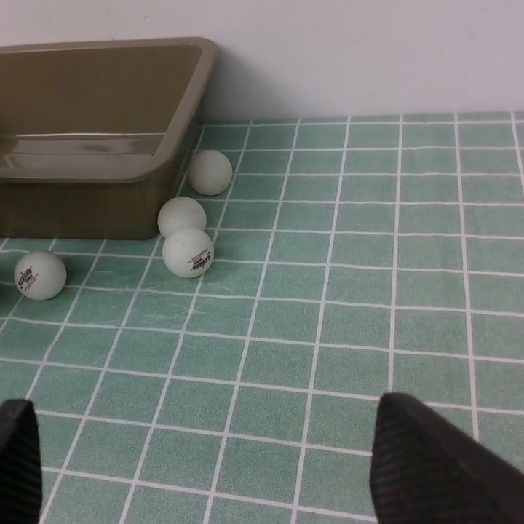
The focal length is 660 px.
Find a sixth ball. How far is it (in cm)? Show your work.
Pixel: (211, 171)
Endpoints: (209, 150), (209, 196)
Apparent size = 196 - 150 = 46 px
Actual size ≈ 4.0 cm
Depth = focal length * actual size / apparent size = 660 * 4.0 / 46 = 57.4 cm
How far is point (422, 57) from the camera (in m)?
0.605
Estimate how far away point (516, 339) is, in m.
0.432
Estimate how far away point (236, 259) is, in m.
0.534
